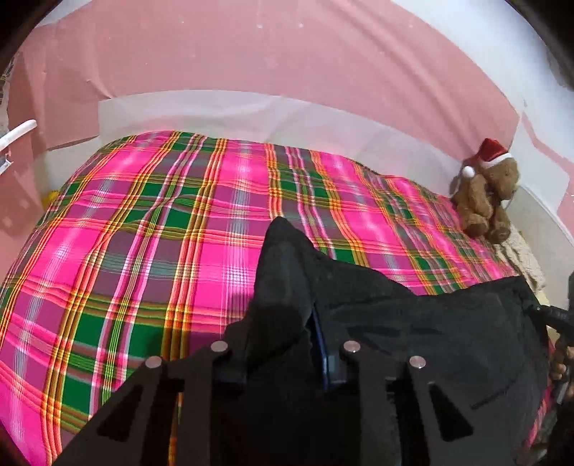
Estimate the camera's range to point [166, 186]. -> 35.6 cm.
Calculate the distance from the black garment at pixel [413, 322] to point [421, 315]. -> 1.7 cm.
I'm wondering how far point [374, 90] is from point [166, 186]. -> 62.6 cm.
Of the two, the black garment at pixel [413, 322] and point [374, 90], which one is farther back? -> Point [374, 90].
